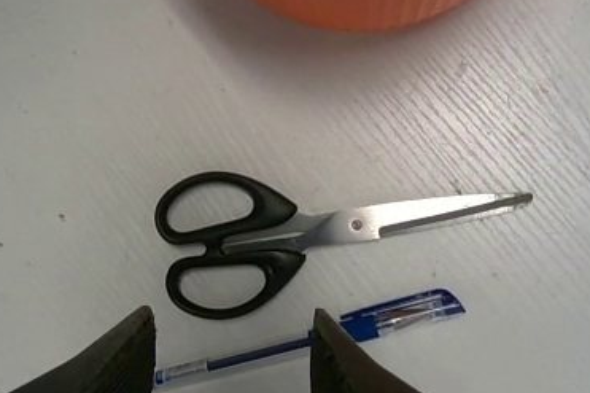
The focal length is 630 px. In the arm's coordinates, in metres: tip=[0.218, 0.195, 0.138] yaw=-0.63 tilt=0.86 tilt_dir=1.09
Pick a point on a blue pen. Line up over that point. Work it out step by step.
Blue pen: at (369, 323)
Going straight down, the gripper lands at: (293, 281)
Offset right in the picture ~ 0.032 m
Offset up in the picture ~ -0.017 m
Picture right, in the arm's axes = (cos(yaw), sin(yaw)) = (cos(-0.63), sin(-0.63)) = (0.808, -0.589)
Picture up, in the arm's axes = (-sin(yaw), cos(yaw)) = (0.589, 0.808)
Move = offset right * picture right + offset up * picture up = 0.032 * (0.808, -0.589) + (-0.017) * (0.589, 0.808) = (0.016, -0.033) m
Target = tip + move = (0.218, 0.195) + (0.016, -0.033) = (0.234, 0.162) m
Length of the move = sqrt(0.016**2 + (-0.033)**2) = 0.037 m
Lined up before moving (within 0.02 m)? 0.037 >= 0.02, so no
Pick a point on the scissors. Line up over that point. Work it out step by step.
Scissors: at (269, 241)
Going straight down, the gripper lands at: (293, 281)
Offset right in the picture ~ -0.011 m
Offset up in the picture ~ 0.017 m
Picture right, in the arm's axes = (cos(yaw), sin(yaw)) = (cos(-0.63), sin(-0.63)) = (0.808, -0.589)
Picture up, in the arm's axes = (-sin(yaw), cos(yaw)) = (0.589, 0.808)
Move = offset right * picture right + offset up * picture up = -0.011 * (0.808, -0.589) + 0.017 * (0.589, 0.808) = (0.001, 0.020) m
Target = tip + move = (0.218, 0.195) + (0.001, 0.020) = (0.219, 0.215) m
Length of the move = sqrt(0.001**2 + 0.020**2) = 0.02002 m
Lined up before moving (within 0.02 m)? 0.02002 >= 0.02, so no
